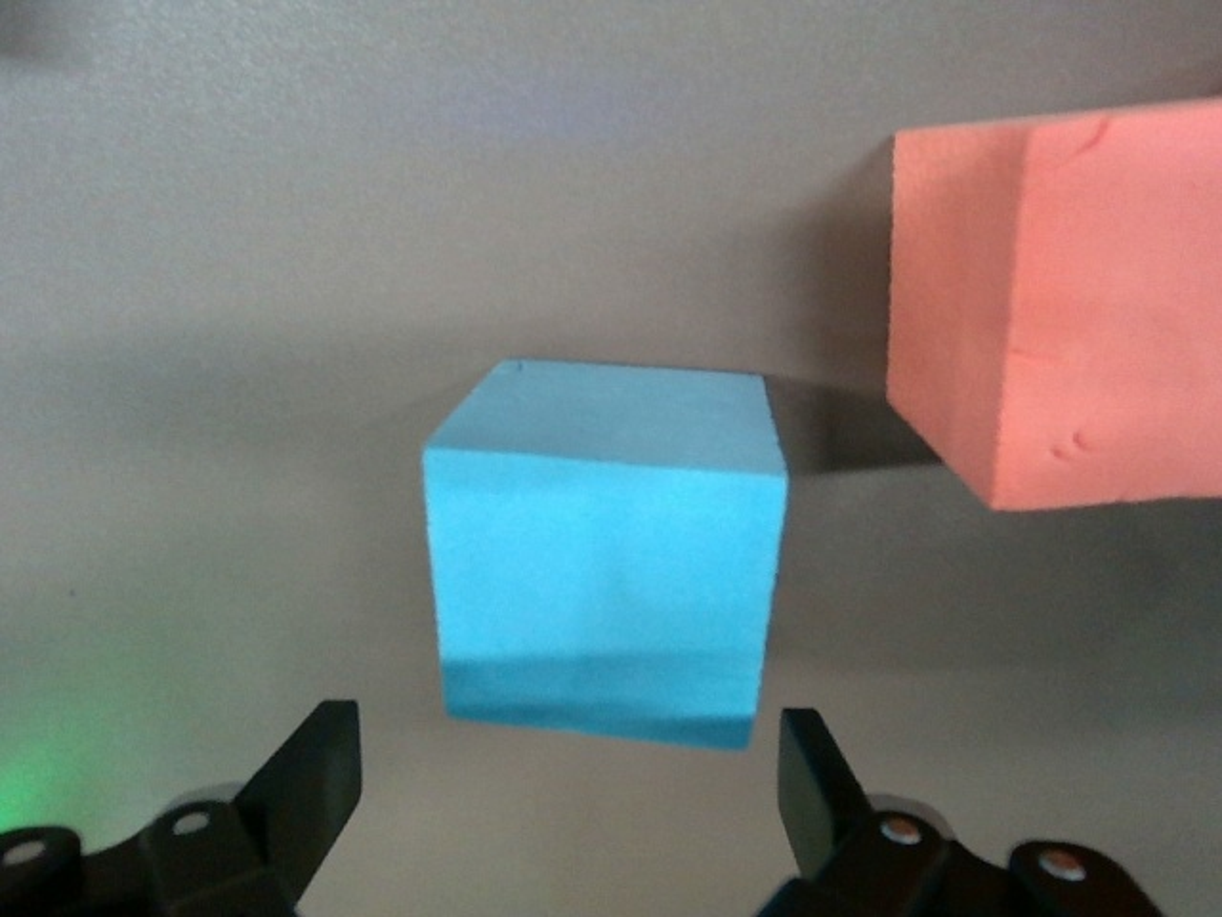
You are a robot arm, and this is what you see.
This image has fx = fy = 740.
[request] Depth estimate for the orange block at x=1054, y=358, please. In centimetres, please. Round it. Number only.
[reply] 11
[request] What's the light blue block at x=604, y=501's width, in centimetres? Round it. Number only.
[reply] 6
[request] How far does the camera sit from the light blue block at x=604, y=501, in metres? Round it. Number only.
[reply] 0.12
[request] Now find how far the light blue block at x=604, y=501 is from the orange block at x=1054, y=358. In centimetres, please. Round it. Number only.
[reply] 7
